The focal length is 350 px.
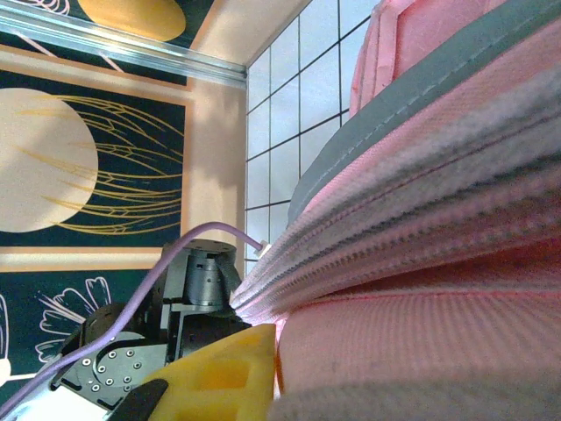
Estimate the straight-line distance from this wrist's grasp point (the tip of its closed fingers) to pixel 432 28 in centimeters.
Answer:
24.6

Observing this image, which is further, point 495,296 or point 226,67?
point 226,67

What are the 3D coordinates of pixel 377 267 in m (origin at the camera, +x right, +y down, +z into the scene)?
(0.020, 0.011, 0.073)

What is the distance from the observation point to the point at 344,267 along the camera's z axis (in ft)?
0.249

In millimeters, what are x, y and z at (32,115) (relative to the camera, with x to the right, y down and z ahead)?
(-442, -176, 612)

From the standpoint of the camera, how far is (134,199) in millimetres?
687

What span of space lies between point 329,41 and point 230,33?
269 millimetres

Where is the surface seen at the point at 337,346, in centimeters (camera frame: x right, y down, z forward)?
(1.1, 2.6, 6.9)

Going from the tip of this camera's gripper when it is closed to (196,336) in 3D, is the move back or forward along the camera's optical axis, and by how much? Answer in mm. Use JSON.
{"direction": "forward", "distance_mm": 222}

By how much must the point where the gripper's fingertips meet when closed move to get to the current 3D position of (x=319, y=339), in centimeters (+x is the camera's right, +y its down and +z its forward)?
(0.6, -0.8, -2.0)

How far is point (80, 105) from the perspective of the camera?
650 mm

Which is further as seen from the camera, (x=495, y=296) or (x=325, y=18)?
(x=325, y=18)

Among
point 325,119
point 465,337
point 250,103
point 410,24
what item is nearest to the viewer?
point 465,337

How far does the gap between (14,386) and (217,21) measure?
722 mm

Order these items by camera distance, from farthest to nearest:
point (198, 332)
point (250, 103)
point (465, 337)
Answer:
point (250, 103)
point (198, 332)
point (465, 337)

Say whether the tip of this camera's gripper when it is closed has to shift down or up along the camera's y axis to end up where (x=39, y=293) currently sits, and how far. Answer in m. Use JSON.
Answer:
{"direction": "down", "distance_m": 0.104}

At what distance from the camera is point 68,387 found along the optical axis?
27.1 centimetres

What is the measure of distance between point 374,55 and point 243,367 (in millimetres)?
285

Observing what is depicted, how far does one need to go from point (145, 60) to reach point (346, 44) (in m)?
0.449

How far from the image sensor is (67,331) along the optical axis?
2.020ft

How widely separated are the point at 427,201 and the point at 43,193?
2.339ft

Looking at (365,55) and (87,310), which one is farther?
(87,310)

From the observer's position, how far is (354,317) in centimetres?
7.3

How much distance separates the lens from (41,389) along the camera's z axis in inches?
10.83

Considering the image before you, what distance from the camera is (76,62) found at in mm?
651

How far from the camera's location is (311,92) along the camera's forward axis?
0.510 m

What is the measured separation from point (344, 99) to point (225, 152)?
395 millimetres
